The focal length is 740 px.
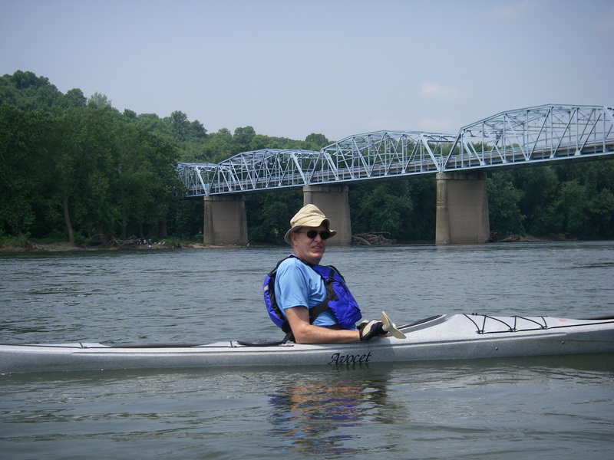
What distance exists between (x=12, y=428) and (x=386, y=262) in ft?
92.5

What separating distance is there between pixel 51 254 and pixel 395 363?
151 feet

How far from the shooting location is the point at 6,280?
21.8 metres

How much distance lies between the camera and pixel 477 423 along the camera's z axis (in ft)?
17.2

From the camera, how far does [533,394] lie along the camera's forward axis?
243 inches

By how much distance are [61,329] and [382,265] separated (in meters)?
20.1

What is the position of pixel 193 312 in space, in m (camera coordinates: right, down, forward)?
(-2.06, 1.49, 13.30)

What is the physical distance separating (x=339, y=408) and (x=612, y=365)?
10.4 ft

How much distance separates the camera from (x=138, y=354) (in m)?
7.40

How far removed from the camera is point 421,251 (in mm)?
49500

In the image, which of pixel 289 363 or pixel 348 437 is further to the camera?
pixel 289 363

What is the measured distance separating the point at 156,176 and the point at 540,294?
61298mm

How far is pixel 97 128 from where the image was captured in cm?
6103

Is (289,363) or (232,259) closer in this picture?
(289,363)

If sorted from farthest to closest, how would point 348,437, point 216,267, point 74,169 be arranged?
point 74,169, point 216,267, point 348,437

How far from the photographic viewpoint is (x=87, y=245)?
59.8 metres

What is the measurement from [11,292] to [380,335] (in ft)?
43.3

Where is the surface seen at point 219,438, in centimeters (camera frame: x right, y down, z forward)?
(-60, 143, 501)

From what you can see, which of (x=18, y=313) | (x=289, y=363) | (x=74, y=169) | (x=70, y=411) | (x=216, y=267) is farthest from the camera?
(x=74, y=169)

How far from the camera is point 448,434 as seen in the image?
16.3ft

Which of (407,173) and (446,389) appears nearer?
(446,389)

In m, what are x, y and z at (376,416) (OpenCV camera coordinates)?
(0.52, 1.40, 5.52)

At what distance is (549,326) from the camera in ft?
25.5
